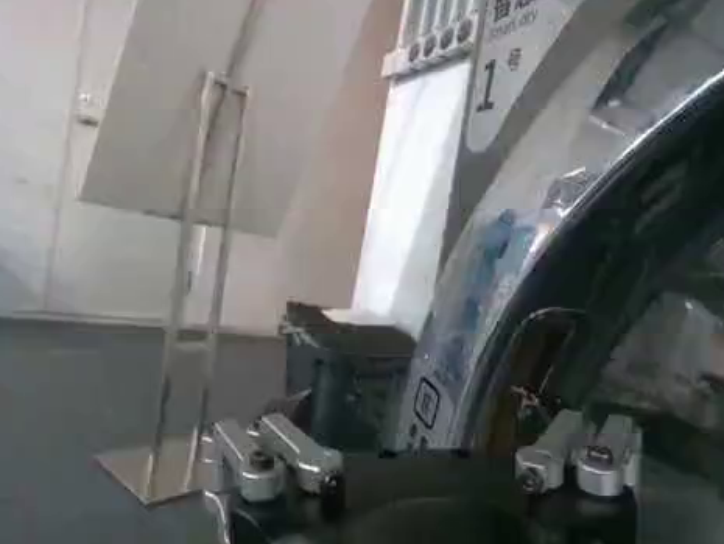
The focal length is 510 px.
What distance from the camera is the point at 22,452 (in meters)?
1.29

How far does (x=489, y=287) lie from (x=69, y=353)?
7.799 ft

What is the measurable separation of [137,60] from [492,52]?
1.06 m

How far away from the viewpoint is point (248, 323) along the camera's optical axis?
302.8cm

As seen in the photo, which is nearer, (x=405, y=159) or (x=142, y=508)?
(x=142, y=508)

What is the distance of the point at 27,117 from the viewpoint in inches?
102.50

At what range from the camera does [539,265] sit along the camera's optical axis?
210 millimetres

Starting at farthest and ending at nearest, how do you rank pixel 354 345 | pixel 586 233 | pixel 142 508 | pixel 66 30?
pixel 66 30 > pixel 354 345 > pixel 142 508 > pixel 586 233

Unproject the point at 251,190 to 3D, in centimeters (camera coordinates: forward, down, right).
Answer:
(146.2, -22.9, -31.1)

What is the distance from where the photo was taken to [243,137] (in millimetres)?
1362

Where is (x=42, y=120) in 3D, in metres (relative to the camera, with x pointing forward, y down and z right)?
(2.634, -0.760, -1.605)

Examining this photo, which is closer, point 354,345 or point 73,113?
point 354,345

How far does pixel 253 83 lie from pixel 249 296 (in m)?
1.84

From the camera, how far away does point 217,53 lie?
124.3cm

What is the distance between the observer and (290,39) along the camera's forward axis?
1356 millimetres

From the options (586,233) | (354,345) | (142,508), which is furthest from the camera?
(354,345)

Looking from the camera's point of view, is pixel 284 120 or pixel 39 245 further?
pixel 39 245

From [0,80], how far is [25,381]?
1610 millimetres

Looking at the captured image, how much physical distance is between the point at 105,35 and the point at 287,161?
188.2 cm

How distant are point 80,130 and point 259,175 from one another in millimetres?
1770

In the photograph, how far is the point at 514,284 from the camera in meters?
0.22

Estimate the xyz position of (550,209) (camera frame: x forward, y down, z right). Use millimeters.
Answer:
(207, -26, 78)

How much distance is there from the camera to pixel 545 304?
22.1 cm
